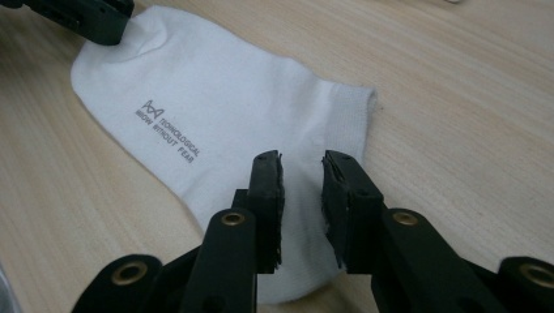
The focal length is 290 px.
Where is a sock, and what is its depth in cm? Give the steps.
Pixel: (203, 102)
Edges: (174, 192), (309, 71)
Span in the image = sqrt((309 - 174)^2 + (192 - 71)^2) = 181 px
Physical span: about 8.3 cm
Distance = focal length * physical span / span in the image = 290 * 8.3 / 181 = 13.3 cm
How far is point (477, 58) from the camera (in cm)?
12.9
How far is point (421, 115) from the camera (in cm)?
12.2
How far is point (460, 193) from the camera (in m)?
0.11
